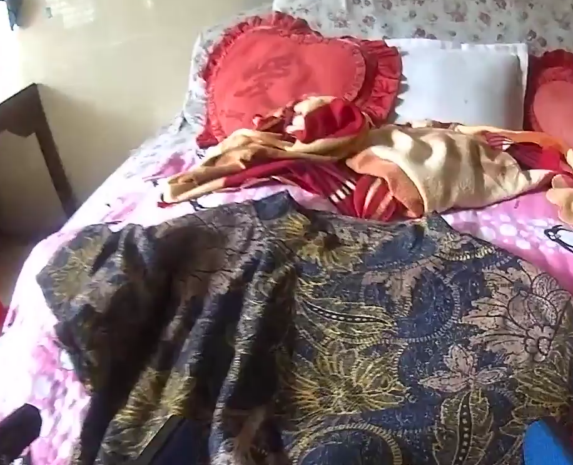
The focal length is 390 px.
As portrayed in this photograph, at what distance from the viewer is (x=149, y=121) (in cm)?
144.1

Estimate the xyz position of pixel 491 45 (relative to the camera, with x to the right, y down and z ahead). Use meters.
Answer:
(0.420, -0.441, 0.697)

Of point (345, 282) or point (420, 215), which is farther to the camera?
point (420, 215)

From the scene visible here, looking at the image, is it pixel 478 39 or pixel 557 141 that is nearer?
pixel 557 141

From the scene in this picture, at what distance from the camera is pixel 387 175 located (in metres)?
0.37

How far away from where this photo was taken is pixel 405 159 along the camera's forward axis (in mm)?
366

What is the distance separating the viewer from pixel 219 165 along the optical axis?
1.408ft

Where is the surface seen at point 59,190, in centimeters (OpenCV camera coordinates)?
(-112.7, -25.7, 167.5)

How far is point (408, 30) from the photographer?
75.8 cm

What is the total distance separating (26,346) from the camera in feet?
1.14

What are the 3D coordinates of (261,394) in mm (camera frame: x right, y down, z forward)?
(-21, 115, 260)

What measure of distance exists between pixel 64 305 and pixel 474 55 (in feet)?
2.68

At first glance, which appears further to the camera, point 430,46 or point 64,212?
point 64,212

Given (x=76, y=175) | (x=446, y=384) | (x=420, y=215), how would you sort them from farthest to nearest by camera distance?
(x=76, y=175), (x=420, y=215), (x=446, y=384)

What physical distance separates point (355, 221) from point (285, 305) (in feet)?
0.35

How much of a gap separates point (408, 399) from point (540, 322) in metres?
0.11

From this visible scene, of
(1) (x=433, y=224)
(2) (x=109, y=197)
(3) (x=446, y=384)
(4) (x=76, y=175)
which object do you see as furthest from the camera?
(4) (x=76, y=175)

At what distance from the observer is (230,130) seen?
0.77m

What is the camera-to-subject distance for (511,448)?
0.17 metres

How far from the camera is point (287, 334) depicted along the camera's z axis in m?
0.29

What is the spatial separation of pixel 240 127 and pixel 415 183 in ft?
1.58

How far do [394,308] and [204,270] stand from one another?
0.17m

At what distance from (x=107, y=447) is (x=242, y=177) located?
298mm
